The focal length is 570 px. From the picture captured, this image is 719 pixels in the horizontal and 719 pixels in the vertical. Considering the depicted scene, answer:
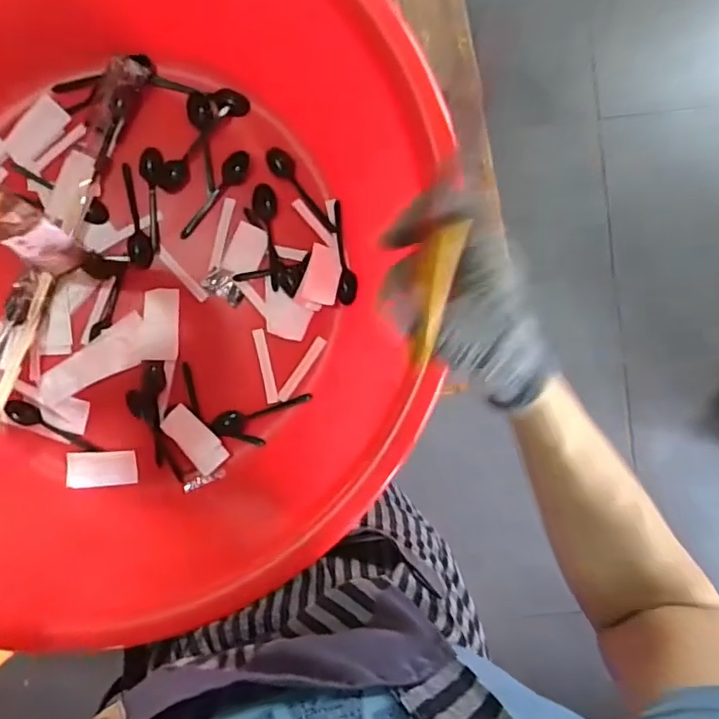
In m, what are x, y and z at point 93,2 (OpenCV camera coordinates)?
(-0.286, -0.384, 0.596)

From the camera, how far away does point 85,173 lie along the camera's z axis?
25.93 inches

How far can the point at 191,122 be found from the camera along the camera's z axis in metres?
0.667

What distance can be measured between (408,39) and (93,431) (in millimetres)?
547

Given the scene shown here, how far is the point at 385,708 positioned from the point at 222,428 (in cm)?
47.0

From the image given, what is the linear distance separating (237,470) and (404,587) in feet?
0.920

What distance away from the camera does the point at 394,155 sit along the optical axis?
1.867 feet

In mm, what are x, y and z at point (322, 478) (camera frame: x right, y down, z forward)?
(-45, 141, 673)

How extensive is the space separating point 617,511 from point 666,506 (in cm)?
136.4

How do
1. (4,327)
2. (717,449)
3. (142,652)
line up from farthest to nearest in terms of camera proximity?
(717,449) → (4,327) → (142,652)

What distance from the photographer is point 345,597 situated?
1.156 ft

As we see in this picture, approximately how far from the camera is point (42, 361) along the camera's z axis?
66.6 cm

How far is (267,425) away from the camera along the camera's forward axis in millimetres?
689

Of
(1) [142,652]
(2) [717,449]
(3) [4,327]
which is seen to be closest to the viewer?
(1) [142,652]

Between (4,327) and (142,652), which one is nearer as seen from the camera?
(142,652)

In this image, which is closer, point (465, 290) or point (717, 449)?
point (465, 290)

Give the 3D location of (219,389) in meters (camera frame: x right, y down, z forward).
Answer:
(-0.172, 0.036, 0.682)

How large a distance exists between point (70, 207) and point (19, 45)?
7.05 inches

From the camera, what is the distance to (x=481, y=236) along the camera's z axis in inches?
28.48

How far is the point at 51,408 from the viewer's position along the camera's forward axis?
26.41 inches

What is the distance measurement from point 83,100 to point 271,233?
0.277 m

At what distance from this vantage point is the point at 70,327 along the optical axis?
2.188 ft

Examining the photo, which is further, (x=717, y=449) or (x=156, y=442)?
(x=717, y=449)
